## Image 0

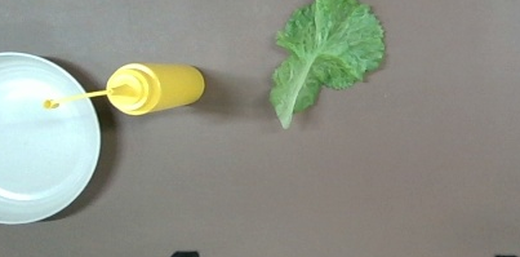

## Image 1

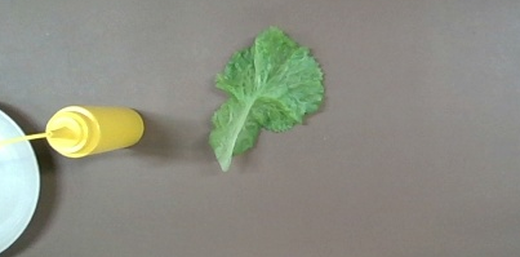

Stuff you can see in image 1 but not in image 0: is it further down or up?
Up
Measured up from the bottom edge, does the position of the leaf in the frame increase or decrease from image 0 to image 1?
Decrease
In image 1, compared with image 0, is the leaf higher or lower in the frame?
Lower
